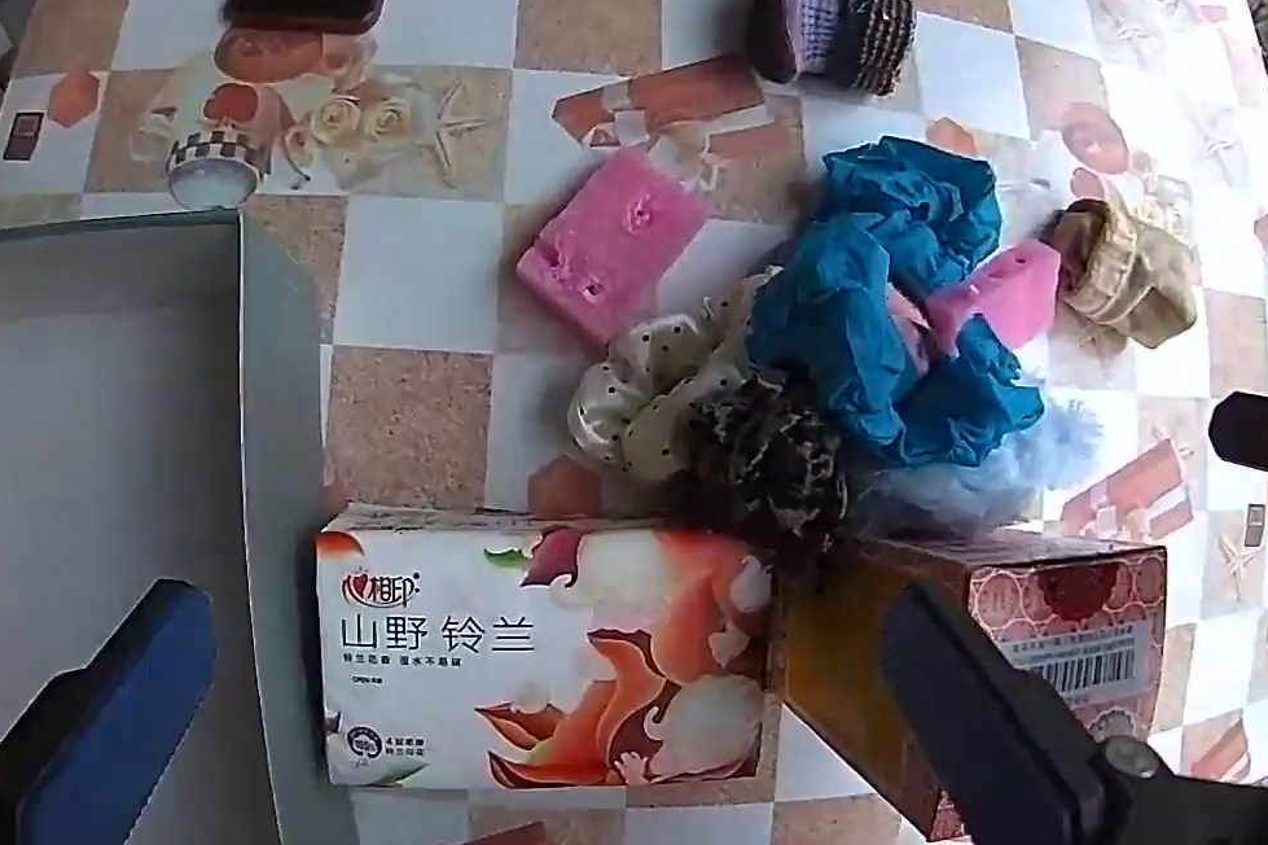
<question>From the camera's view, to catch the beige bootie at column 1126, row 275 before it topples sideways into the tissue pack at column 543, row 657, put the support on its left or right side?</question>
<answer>Left.</answer>
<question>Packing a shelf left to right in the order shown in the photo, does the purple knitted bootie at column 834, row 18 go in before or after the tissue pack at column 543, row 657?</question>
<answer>After.</answer>
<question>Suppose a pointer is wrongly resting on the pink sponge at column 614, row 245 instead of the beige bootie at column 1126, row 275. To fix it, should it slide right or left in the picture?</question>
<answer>Right.</answer>
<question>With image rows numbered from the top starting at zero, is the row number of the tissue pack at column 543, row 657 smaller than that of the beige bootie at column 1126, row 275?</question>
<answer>No.</answer>
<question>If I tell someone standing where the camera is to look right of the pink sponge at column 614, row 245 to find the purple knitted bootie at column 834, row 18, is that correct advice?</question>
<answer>Yes.</answer>
